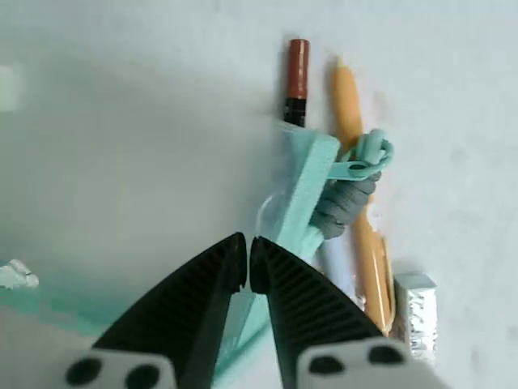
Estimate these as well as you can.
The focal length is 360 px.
the red-brown pen located at [297, 73] span ... 38 mm.
the orange pen located at [371, 258] distance from the red-brown pen located at [297, 73] ... 95 mm.
